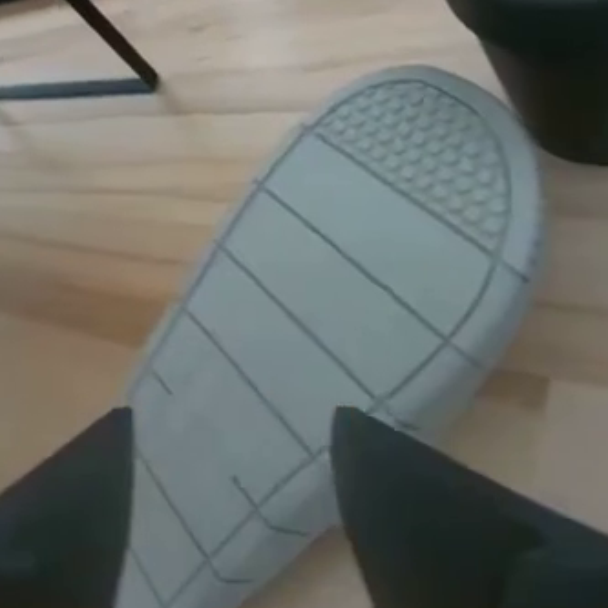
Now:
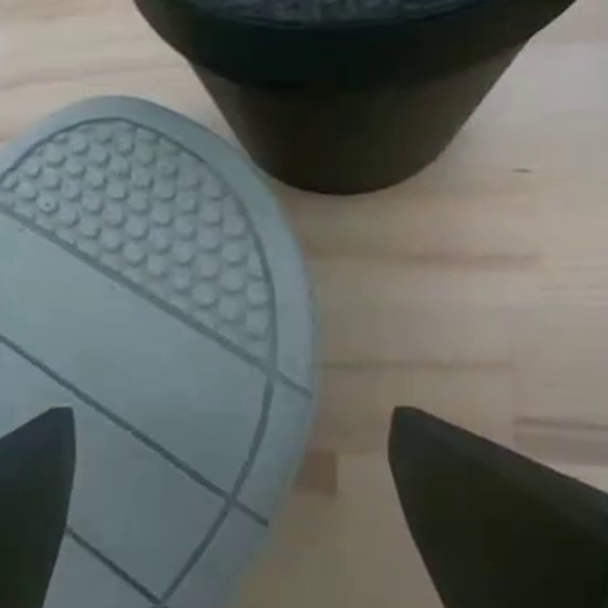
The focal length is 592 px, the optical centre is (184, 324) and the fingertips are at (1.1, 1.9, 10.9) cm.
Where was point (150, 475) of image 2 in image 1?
[390, 317]
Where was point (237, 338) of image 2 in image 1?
[475, 233]
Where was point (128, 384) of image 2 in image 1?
[387, 257]
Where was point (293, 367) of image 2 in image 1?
[515, 258]
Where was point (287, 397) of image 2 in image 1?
[506, 277]
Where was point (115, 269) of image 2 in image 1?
[392, 182]
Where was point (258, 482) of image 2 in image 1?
[471, 332]
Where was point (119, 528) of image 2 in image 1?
[360, 349]
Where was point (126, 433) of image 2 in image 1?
[377, 287]
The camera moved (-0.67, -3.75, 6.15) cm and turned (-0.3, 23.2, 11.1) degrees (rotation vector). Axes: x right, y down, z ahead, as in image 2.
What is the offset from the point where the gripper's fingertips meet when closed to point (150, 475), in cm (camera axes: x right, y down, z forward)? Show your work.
Match in image 1: (390, 317)
Lens distortion: small
With the camera's turn undone = (390, 317) rotated by (0.3, -23.2, -11.1) degrees = (139, 300)
Shift in y = 300 - 475 = -175 px
Pixels from centre = 300 - 324 = -24 px
Depth = (focal length * move down - pixels from centre * move ahead) / shift = (592 * (-3.75) - (-24) * 6.15) / (-175) = (-2220 - (-147.6)) / (-175) = -2072.4 / (-175) = 11.8 cm
Right of the camera = (x - centre x) * depth / focal length = (150 - 184) * 11.8 / 592 = -0.7 cm
Down from the camera = (y - centre y) * depth / focal length = (475 - 324) * 11.8 / 592 = 3.0 cm
Offset = (right, down, depth) - fingertips = (-0.7, 3.0, 11.8) - (1.1, 1.9, 10.9) = (-1.8, 1.1, 0.9) cm
Between the fingers? maybe
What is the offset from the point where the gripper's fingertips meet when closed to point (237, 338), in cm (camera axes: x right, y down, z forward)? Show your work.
Match in image 1: (475, 233)
Lens distortion: small
With the camera's turn undone = (475, 233) rotated by (0.3, -23.2, -11.1) degrees = (196, 212)
Shift in y = 212 - 338 = -126 px
Pixels from centre = 212 - 324 = -112 px
Depth = (focal length * move down - pixels from centre * move ahead) / shift = (592 * (-3.75) - (-112) * 6.15) / (-126) = (-2220 - (-688.8)) / (-126) = -1531.2 / (-126) = 12.2 cm
Right of the camera = (x - centre x) * depth / focal length = (237 - 184) * 12.2 / 592 = 1.1 cm
Down from the camera = (y - centre y) * depth / focal length = (338 - 324) * 12.2 / 592 = 0.3 cm
Offset = (right, down, depth) - fingertips = (1.1, 0.3, 12.2) - (1.1, 1.9, 10.9) = (0.0, -1.6, 1.3) cm
Between the fingers? no
